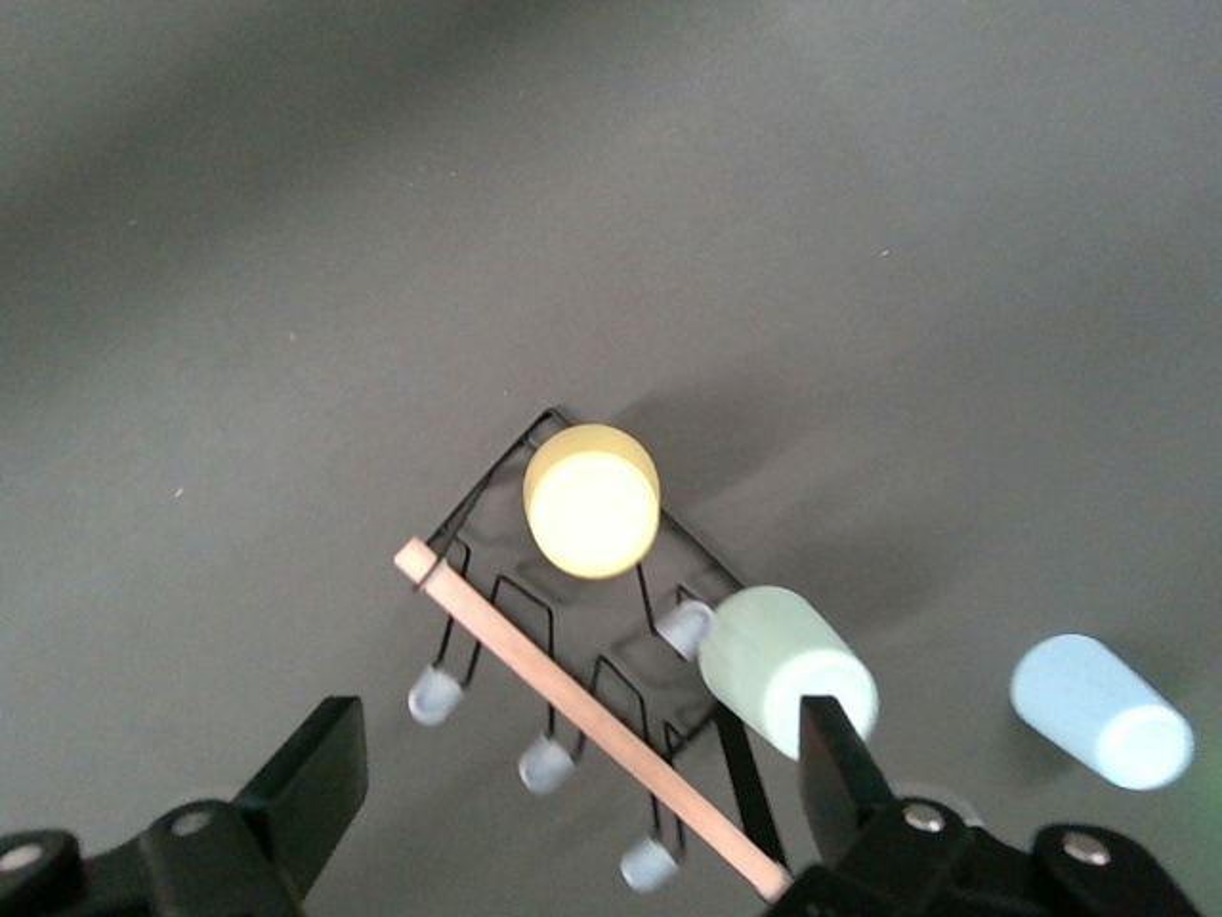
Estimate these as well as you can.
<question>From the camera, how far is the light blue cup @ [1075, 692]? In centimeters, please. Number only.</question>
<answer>46.1</answer>
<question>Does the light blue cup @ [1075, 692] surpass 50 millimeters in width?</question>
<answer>Yes</answer>
